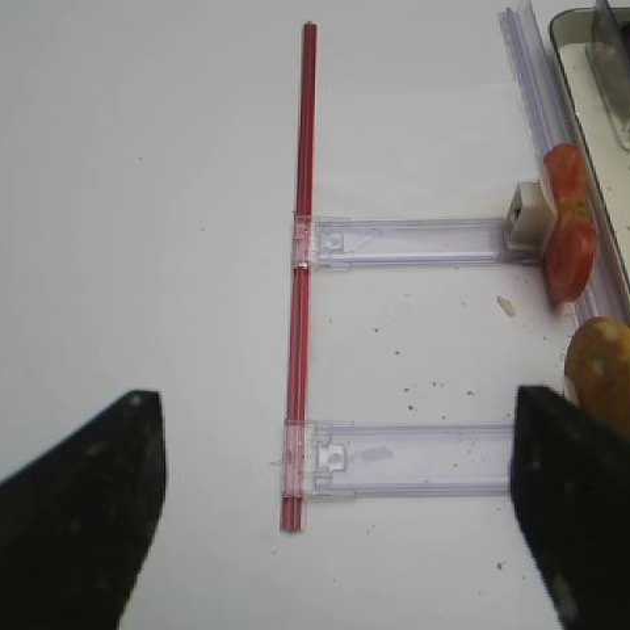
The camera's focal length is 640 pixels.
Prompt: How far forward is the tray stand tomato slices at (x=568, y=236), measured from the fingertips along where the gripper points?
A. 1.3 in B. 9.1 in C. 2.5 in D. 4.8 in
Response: B

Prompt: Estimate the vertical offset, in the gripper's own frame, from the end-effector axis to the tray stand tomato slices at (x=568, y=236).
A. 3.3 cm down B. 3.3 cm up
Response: A

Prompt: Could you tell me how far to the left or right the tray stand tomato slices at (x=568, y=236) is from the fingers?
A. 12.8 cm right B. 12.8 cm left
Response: A

